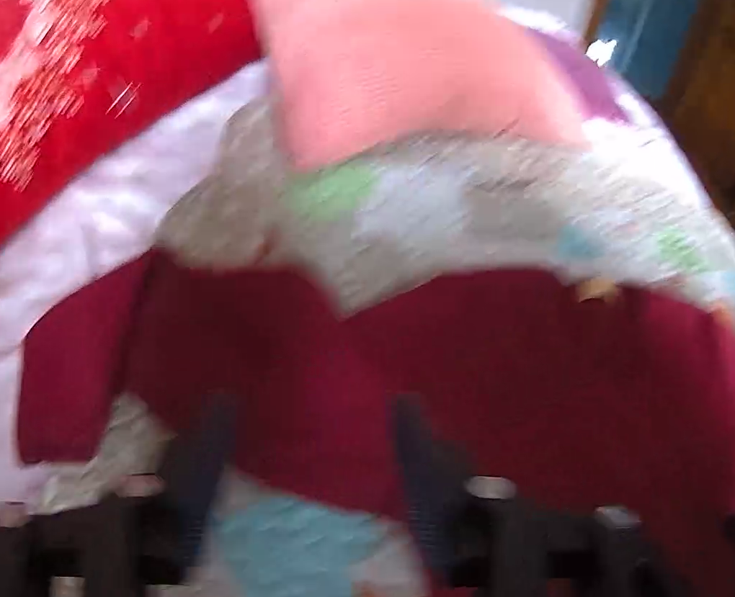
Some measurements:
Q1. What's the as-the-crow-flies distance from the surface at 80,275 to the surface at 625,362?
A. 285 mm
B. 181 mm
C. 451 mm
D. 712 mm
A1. C

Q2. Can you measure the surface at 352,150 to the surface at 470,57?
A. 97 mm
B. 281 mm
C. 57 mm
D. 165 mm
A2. D

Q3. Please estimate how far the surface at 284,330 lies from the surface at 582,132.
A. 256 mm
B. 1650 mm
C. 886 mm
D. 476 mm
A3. D

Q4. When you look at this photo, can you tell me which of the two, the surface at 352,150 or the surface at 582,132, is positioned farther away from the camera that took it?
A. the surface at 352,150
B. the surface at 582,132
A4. B

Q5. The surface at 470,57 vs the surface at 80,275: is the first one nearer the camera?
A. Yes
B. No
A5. B

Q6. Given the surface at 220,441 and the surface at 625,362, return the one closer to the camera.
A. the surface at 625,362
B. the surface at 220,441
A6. B

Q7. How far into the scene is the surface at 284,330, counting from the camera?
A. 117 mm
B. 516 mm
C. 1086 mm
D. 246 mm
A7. D

